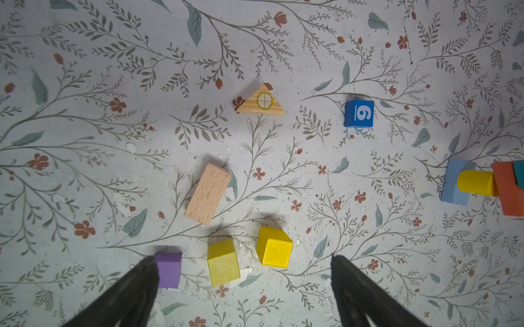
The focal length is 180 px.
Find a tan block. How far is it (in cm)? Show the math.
Pixel: (211, 186)
Endpoints: (195, 220), (220, 168)
Size in pixels = √((220 - 195)² + (220 - 168)²) = 58 px
Physical size ≈ 6.0 cm
Depth = focal length · physical size / size in pixels = 180 · 6.0 / 58 = 18.6 cm
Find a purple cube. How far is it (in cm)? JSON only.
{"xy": [168, 260], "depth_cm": 19.9}
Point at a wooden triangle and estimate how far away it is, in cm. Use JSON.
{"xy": [262, 103], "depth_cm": 20.4}
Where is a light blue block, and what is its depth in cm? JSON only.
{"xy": [452, 195], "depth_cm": 26.3}
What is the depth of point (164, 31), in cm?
19.5
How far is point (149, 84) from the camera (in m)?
0.196
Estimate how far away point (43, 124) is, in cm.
18.2
